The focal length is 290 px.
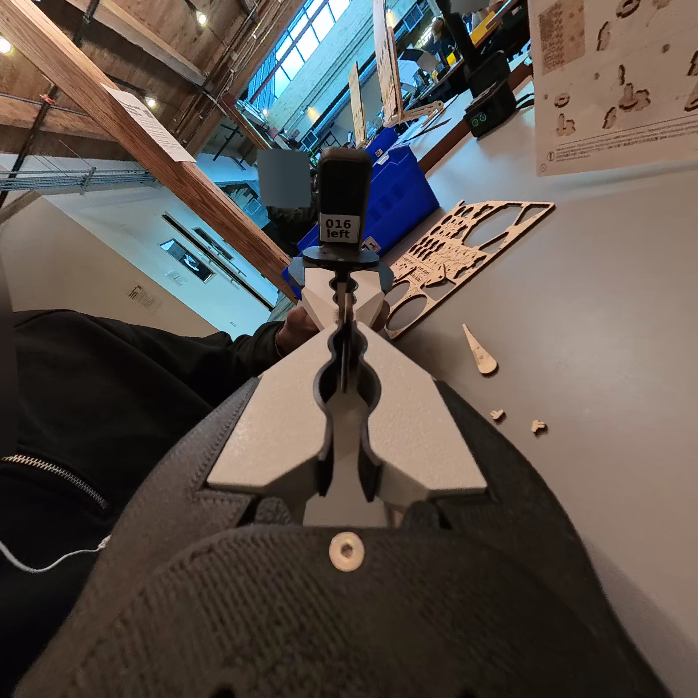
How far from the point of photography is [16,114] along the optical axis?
2745 millimetres

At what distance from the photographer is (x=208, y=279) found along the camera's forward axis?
4749mm

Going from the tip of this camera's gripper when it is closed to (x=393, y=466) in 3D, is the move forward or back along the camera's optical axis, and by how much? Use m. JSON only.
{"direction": "back", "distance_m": 0.085}

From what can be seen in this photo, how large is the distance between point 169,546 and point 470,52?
5.882 feet

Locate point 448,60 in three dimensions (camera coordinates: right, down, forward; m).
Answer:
(1.201, -3.490, 3.538)

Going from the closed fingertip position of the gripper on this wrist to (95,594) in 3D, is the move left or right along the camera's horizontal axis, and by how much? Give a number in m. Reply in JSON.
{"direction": "left", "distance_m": 0.042}

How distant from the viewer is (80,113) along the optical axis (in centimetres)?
348.2

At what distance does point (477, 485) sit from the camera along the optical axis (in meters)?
0.064

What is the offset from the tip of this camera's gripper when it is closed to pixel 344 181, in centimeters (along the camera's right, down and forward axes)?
(-0.4, -12.8, 9.6)

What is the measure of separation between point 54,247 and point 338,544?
501.1cm

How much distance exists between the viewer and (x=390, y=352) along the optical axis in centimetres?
10.8

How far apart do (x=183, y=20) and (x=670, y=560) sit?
6134 millimetres

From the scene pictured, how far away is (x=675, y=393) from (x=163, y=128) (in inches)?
95.03

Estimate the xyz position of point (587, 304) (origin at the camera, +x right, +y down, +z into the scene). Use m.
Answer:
(0.141, -0.026, 0.172)

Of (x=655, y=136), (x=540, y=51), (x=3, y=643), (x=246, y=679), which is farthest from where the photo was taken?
(x=540, y=51)

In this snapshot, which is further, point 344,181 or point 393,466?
point 344,181

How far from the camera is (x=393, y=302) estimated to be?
0.363 meters

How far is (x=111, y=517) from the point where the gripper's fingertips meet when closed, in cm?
27.3

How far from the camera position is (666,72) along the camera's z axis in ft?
0.568

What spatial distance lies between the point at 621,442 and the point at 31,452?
15.44 inches

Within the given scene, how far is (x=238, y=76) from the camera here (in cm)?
492.2

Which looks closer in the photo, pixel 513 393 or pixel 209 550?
pixel 209 550

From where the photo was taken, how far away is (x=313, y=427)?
3.07 inches

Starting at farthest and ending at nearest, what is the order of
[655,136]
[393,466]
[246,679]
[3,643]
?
1. [655,136]
2. [3,643]
3. [393,466]
4. [246,679]

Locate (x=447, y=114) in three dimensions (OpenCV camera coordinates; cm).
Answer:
(30.4, -72.4, 90.5)

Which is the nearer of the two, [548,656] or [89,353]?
[548,656]

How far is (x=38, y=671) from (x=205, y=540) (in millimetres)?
23
